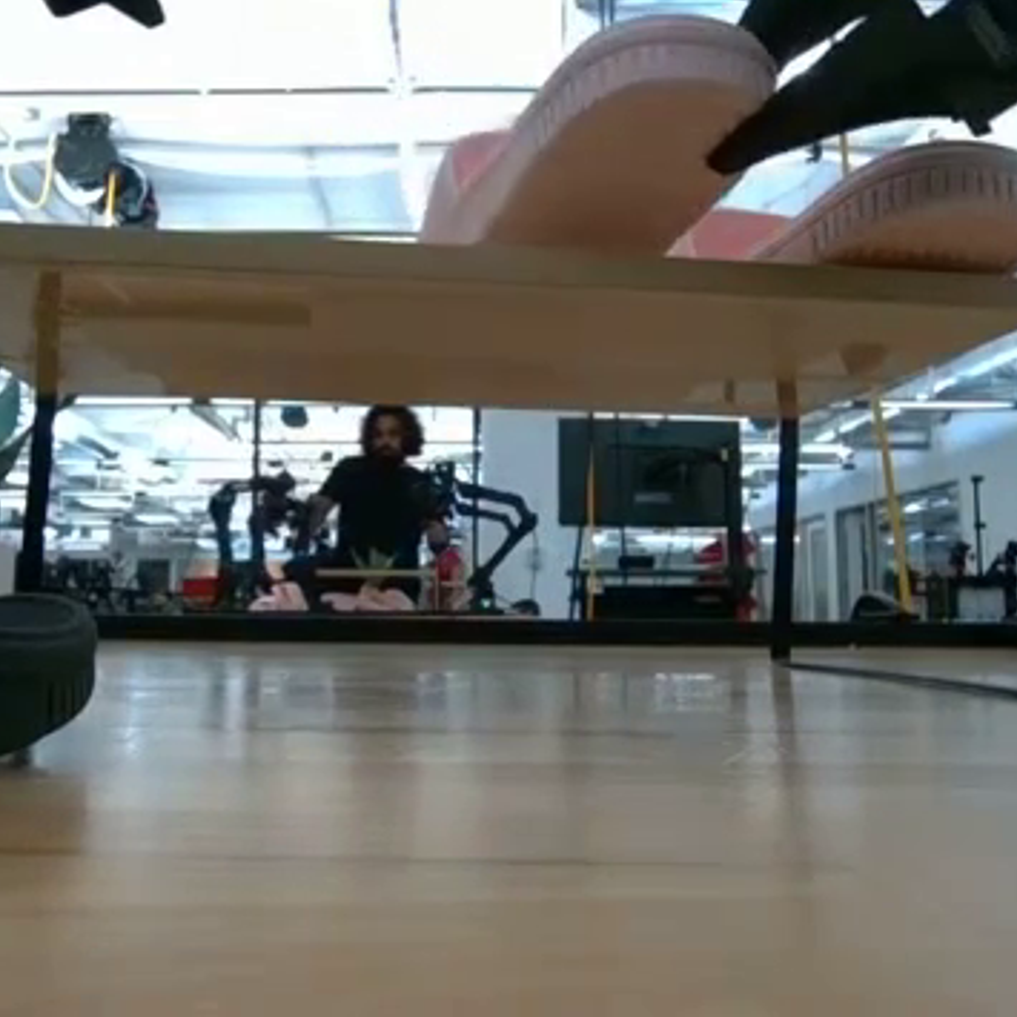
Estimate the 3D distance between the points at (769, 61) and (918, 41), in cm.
6.3
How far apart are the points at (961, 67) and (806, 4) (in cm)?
5.5
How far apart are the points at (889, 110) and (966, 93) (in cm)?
3.1
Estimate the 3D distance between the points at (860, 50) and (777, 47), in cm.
4.4
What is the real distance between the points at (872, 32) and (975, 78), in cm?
3.0
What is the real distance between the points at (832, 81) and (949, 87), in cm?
3.1
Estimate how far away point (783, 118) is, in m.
0.284
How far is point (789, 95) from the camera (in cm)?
27.8
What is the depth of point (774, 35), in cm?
28.9
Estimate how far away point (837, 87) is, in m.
0.265
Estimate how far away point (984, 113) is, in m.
0.272
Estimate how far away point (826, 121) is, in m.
0.290
